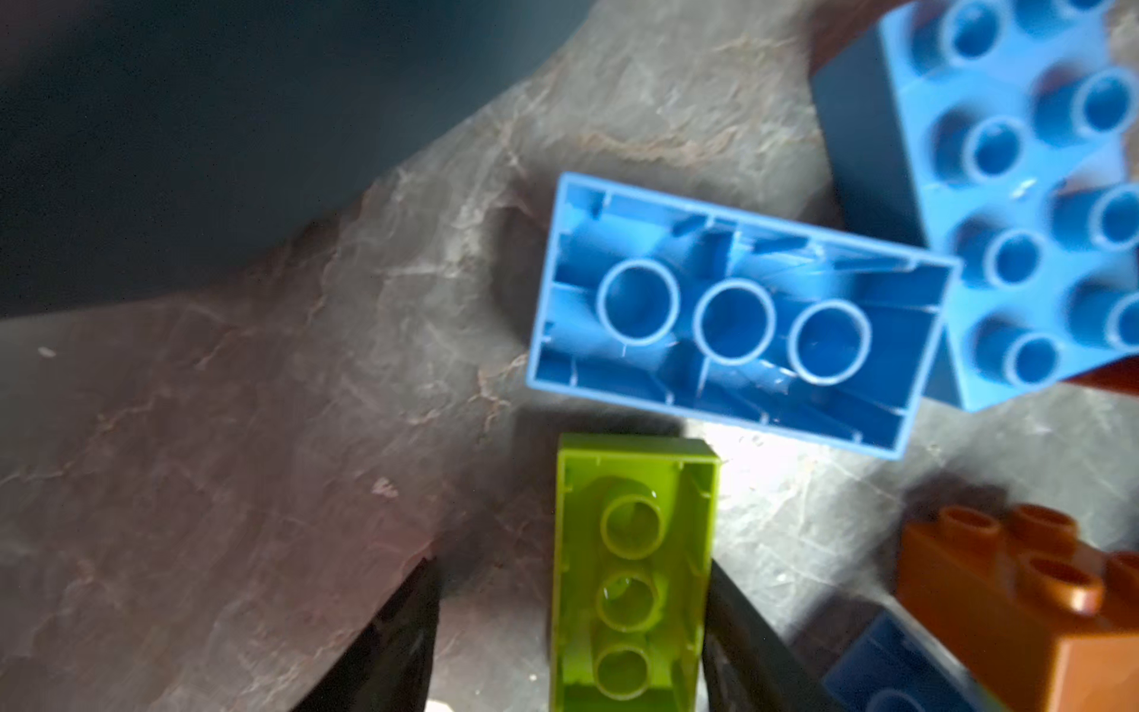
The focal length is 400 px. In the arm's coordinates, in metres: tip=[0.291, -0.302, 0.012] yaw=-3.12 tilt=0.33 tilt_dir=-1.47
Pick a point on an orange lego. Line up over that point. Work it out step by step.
Orange lego: at (1010, 592)
Spot straight below the gripper: (561, 586)
Gap right in the picture ≈ 0.082 m
Gap up in the picture ≈ 0.012 m
Picture right, in the arm's axes = (cos(yaw), sin(yaw)) = (cos(-3.12), sin(-3.12)) = (-1.000, -0.022)
Picture up, in the arm's axes = (-sin(yaw), cos(yaw)) = (0.022, -1.000)
Move = gap right × picture right + gap up × picture up = 0.082 × (-1.000, -0.022) + 0.012 × (0.022, -1.000) = (-0.082, -0.014) m
Goal = tip + move = (0.291, -0.302) + (-0.082, -0.014) = (0.209, -0.316) m
Distance to move = √((-0.082)² + (-0.014)²) = 0.083 m
Lined up before moving (within 0.02 m)? 0.083 ≥ 0.02, so no
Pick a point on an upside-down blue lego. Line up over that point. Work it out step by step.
Upside-down blue lego: at (733, 321)
Spot straight below the gripper: (561, 586)
Gap right in the picture ≈ 0.031 m
Gap up in the picture ≈ 0.058 m
Picture right, in the arm's axes = (cos(yaw), sin(yaw)) = (cos(-3.12), sin(-3.12)) = (-1.000, -0.022)
Picture up, in the arm's axes = (-sin(yaw), cos(yaw)) = (0.022, -1.000)
Move = gap right × picture right + gap up × picture up = 0.031 × (-1.000, -0.022) + 0.058 × (0.022, -1.000) = (-0.030, -0.059) m
Goal = tip + move = (0.291, -0.302) + (-0.030, -0.059) = (0.261, -0.361) m
Distance to move = √((-0.030)² + (-0.059)²) = 0.066 m
Lined up before moving (within 0.02 m)? 0.066 ≥ 0.02, so no
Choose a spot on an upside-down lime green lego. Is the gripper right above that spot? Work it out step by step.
Upside-down lime green lego: at (632, 573)
Spot straight below the gripper: (561, 586)
Gap right in the picture ≈ 0.014 m
Gap up in the picture ≈ 0.011 m
Picture right, in the arm's axes = (cos(yaw), sin(yaw)) = (cos(-3.12), sin(-3.12)) = (-1.000, -0.022)
Picture up, in the arm's axes = (-sin(yaw), cos(yaw)) = (0.022, -1.000)
Move = gap right × picture right + gap up × picture up = 0.014 × (-1.000, -0.022) + 0.011 × (0.022, -1.000) = (-0.014, -0.011) m
Goal = tip + move = (0.291, -0.302) + (-0.014, -0.011) = (0.277, -0.313) m
Distance to move = √((-0.014)² + (-0.011)²) = 0.018 m
Lined up (within 0.02 m)? 0.018 < 0.02, so yes
